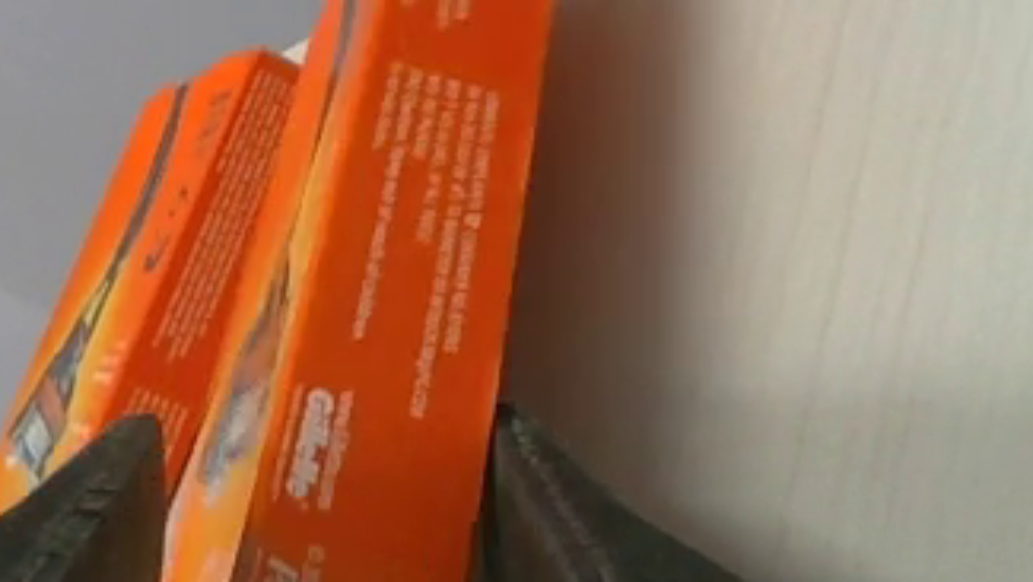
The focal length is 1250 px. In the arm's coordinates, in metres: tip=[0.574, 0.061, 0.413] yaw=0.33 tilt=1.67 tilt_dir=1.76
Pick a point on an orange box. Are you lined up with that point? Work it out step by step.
Orange box: at (131, 345)
Spot straight below the gripper: (323, 441)
Gap right in the image ≈ -0.112 m
Gap up in the image ≈ 0.124 m
Image right, in the arm's axes = (cos(yaw), sin(yaw)) = (cos(0.33), sin(0.33)) = (0.946, 0.324)
Image up, in the arm's axes = (-sin(yaw), cos(yaw)) = (-0.324, 0.946)
Move = gap right * image right + gap up * image up = -0.112 * (0.946, 0.324) + 0.124 * (-0.324, 0.946) = (-0.146, 0.081) m
New position = tip + move = (0.574, 0.061) + (-0.146, 0.081) = (0.428, 0.142) m
Distance to move = sqrt((-0.146)^2 + 0.081^2) = 0.167 m
Lined up (within 0.02 m)? 0.167 >= 0.02, so no
